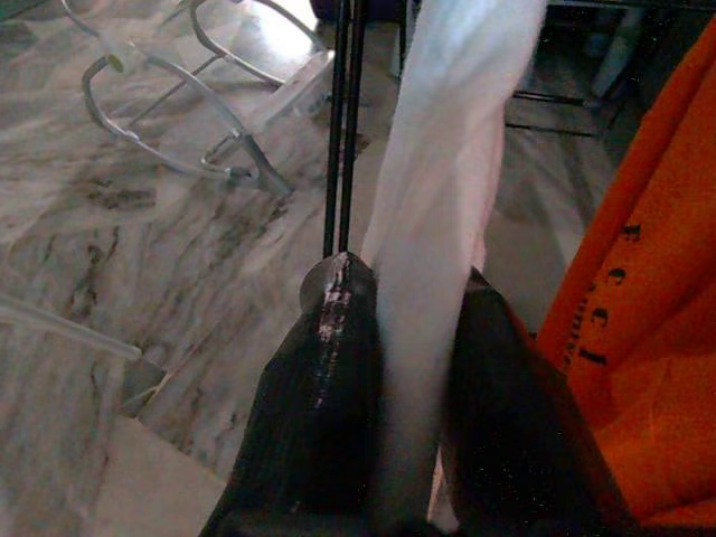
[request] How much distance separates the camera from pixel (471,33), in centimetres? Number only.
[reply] 6.4
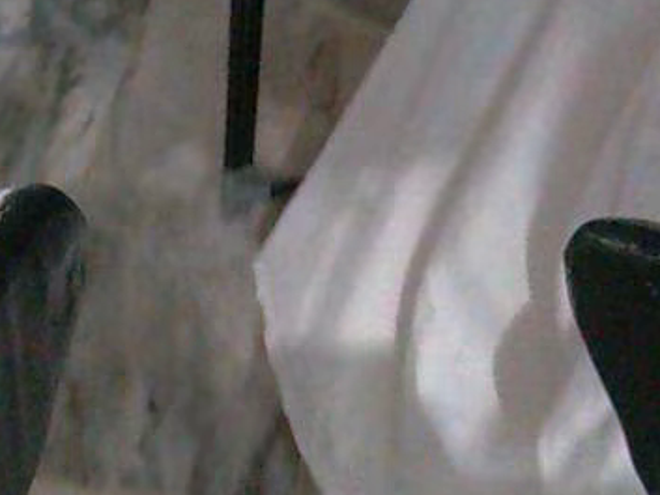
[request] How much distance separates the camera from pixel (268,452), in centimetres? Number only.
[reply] 74.6
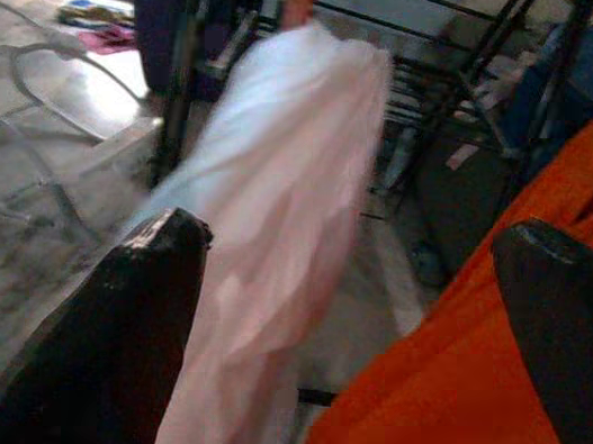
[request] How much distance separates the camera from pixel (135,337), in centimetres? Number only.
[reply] 6.7
